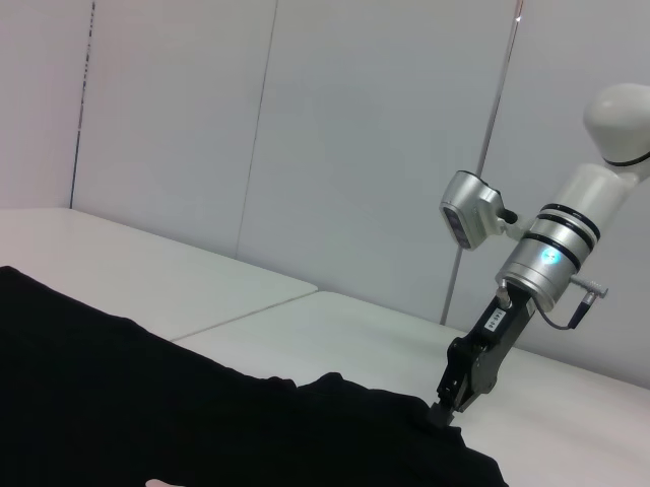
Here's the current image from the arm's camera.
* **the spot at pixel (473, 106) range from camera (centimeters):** 84.7
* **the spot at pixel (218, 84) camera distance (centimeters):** 101.9
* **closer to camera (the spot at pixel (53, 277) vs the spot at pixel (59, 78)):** spot at pixel (53, 277)
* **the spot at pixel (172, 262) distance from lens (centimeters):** 95.2
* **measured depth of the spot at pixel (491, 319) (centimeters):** 53.0
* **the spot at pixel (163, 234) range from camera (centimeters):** 110.9
